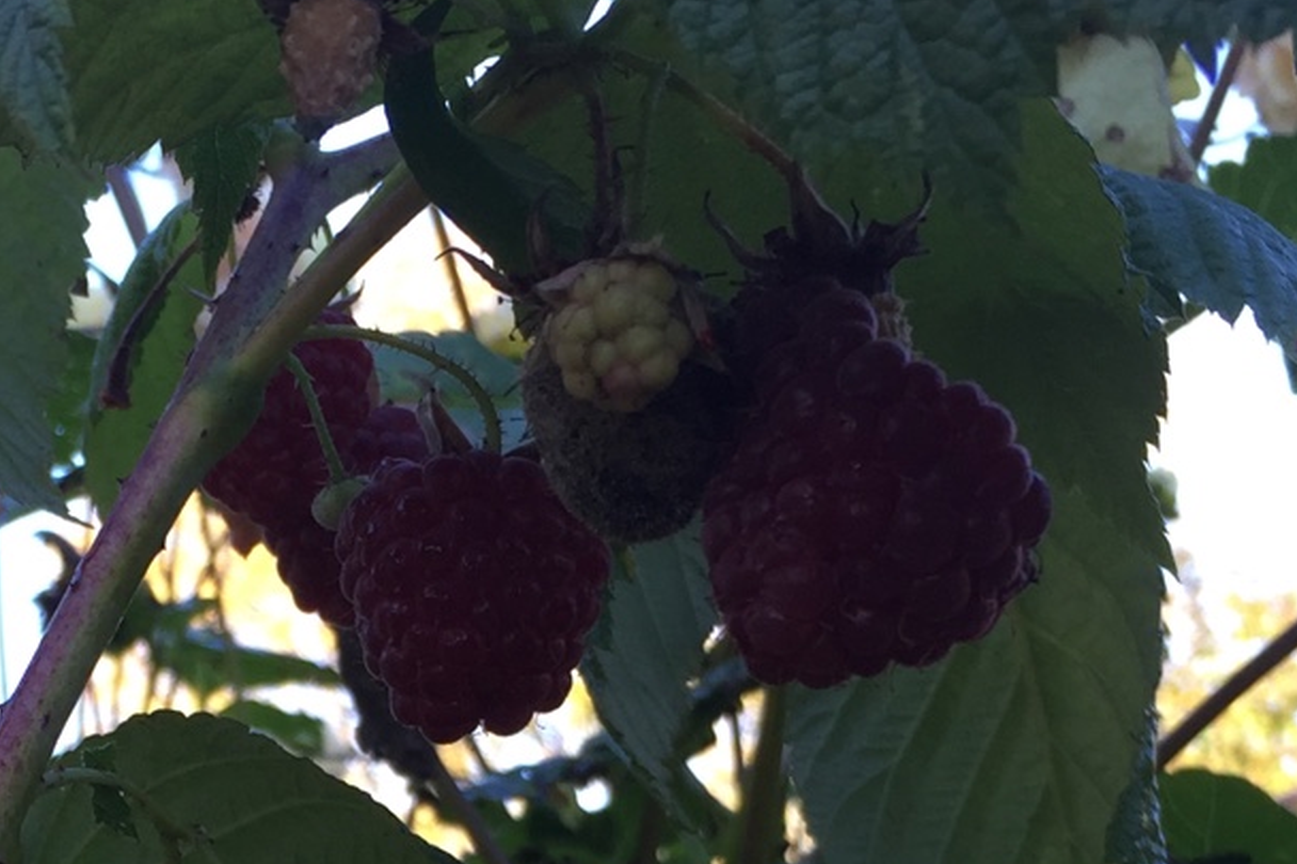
Judging by the image, how wide do you think the ripe red raspberry @ [865, 506] is? No need to be exact. Answer: About 21 millimeters across.
Tell me how far into the scene the ripe red raspberry @ [865, 506] sits, measured from the camera. No need to be exact. Answer: 196 millimeters, roughly.
